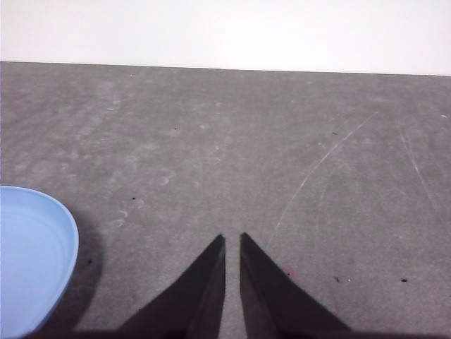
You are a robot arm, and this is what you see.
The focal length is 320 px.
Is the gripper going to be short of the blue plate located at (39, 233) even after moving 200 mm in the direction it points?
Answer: No.
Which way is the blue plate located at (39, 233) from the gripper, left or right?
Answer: left
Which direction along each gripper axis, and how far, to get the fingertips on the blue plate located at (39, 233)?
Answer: 163 mm left, then 77 mm down, then 129 mm forward.
